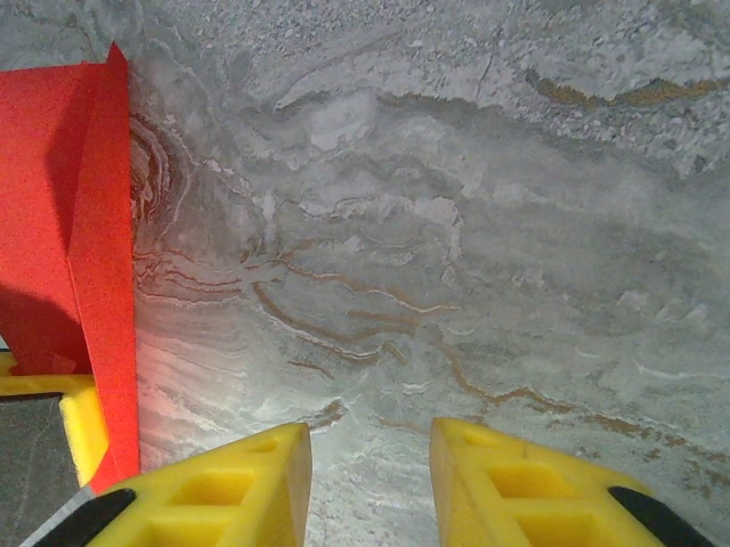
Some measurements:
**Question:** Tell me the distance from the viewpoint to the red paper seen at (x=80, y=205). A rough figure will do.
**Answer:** About 0.17 m.

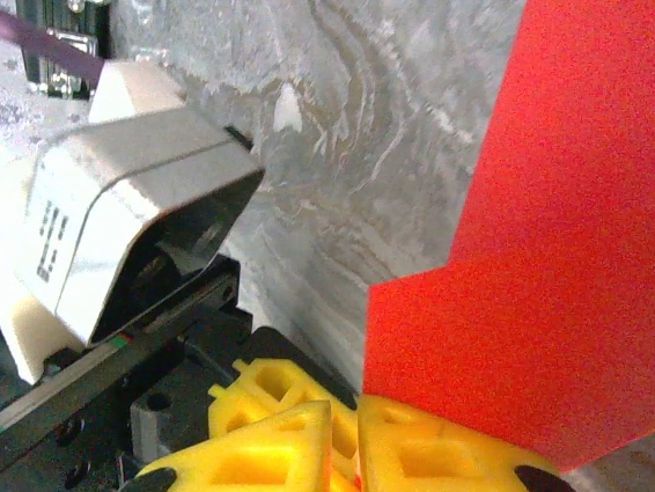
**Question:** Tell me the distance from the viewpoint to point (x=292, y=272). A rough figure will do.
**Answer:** About 0.18 m.

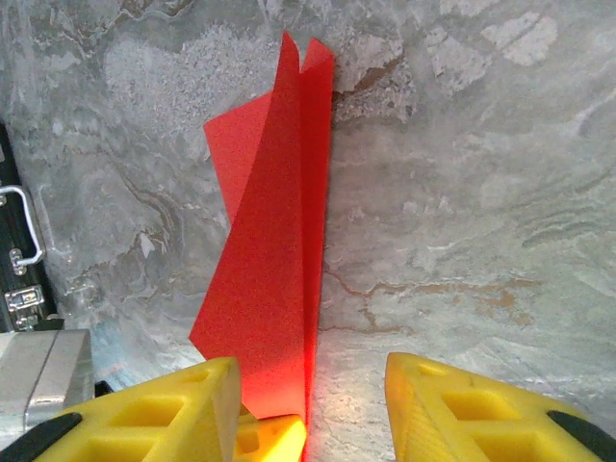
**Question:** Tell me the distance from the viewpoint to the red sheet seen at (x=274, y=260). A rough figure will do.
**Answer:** About 0.14 m.

